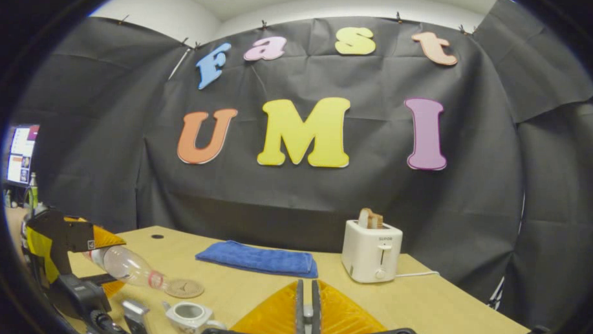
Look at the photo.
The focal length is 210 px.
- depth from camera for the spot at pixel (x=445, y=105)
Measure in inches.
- Depth: 24.2 in.
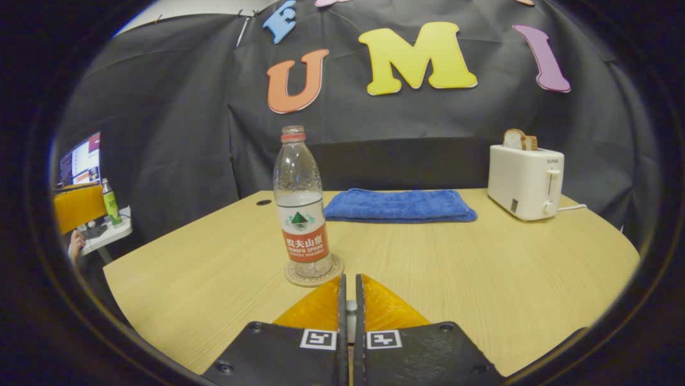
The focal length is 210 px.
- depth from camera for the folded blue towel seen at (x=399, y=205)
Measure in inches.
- Depth: 19.5 in.
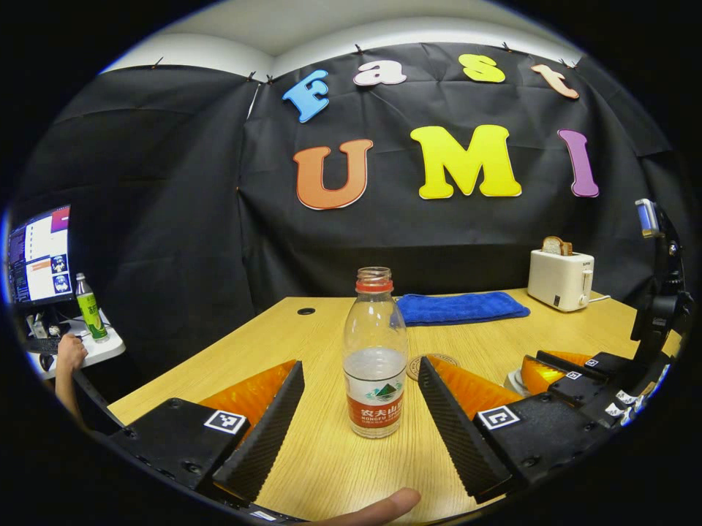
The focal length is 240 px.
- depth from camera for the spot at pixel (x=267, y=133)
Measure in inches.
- Depth: 30.3 in.
